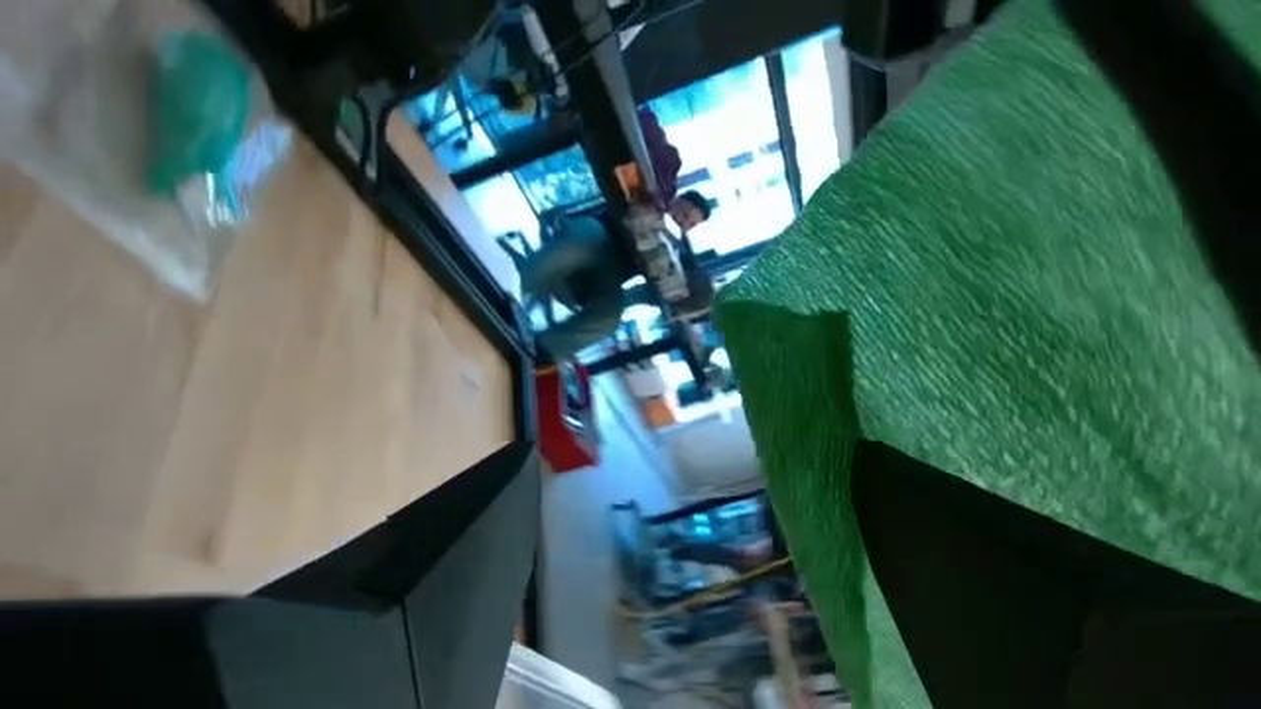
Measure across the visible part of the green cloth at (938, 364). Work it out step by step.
Real size: about 8.0 cm
Edges: (753, 427), (1211, 274)
Size in pixels = sqrt((1211 - 753)^2 + (427 - 274)^2) = 483 px
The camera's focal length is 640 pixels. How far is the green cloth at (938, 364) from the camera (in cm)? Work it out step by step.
Depth = focal length * real size / size in pixels = 640 * 8.0 / 483 = 10.6 cm
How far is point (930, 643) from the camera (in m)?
0.083
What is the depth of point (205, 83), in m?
0.349
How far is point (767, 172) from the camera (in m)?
3.608
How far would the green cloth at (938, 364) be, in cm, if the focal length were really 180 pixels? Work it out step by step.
Depth = focal length * real size / size in pixels = 180 * 8.0 / 483 = 3.0 cm
